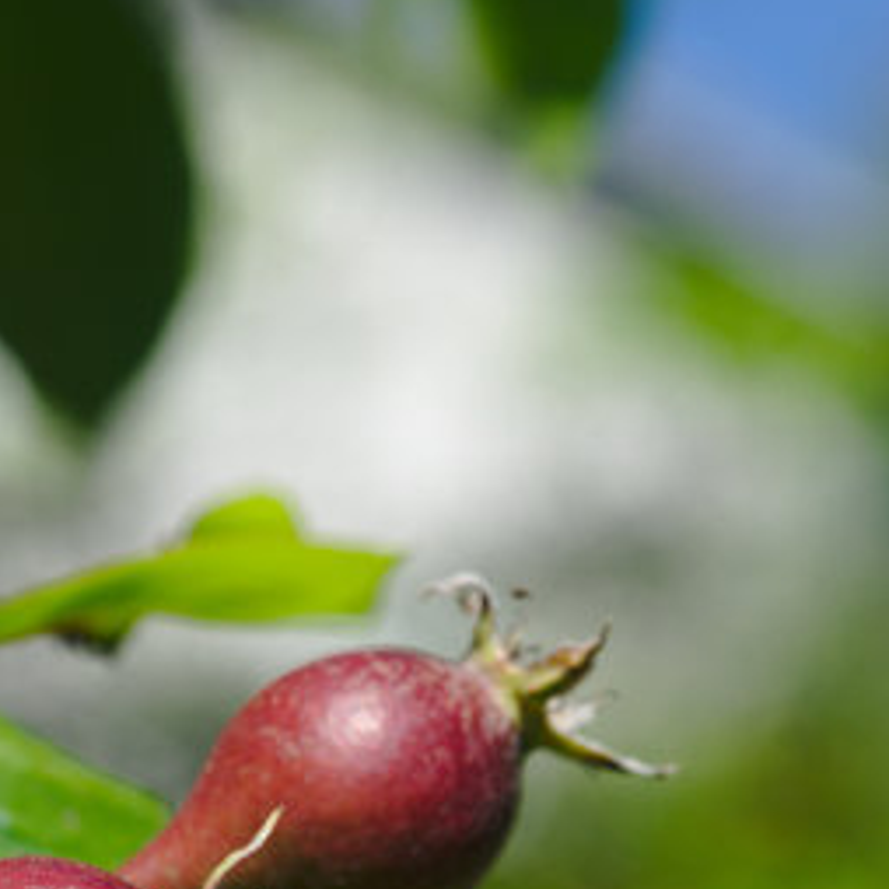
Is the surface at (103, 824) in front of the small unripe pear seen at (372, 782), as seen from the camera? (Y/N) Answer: N
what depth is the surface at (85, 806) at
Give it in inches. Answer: 10.9 inches
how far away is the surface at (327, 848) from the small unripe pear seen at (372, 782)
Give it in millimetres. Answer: 5 millimetres
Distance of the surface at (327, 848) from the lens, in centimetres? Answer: 23.2 centimetres
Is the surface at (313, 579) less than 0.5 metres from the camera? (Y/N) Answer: Y
